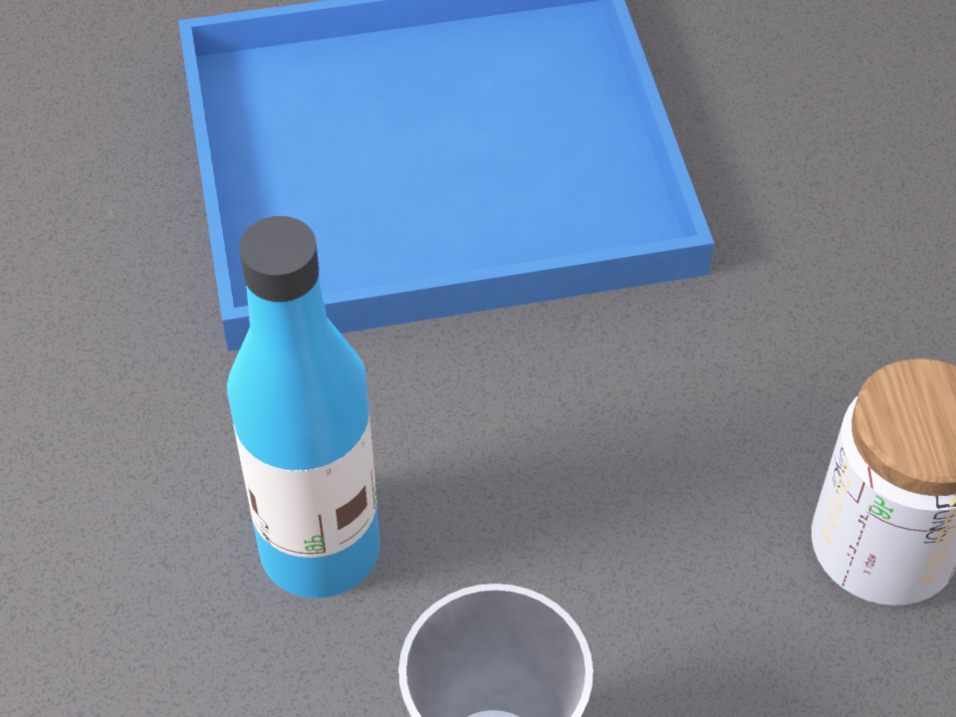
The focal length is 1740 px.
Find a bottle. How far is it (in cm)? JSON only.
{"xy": [302, 421], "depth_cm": 72.9}
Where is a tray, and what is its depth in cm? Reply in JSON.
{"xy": [440, 153], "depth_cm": 101.5}
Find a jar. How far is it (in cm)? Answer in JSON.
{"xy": [893, 487], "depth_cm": 76.9}
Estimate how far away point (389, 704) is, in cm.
81.3
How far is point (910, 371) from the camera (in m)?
0.786
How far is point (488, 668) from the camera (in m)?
0.781
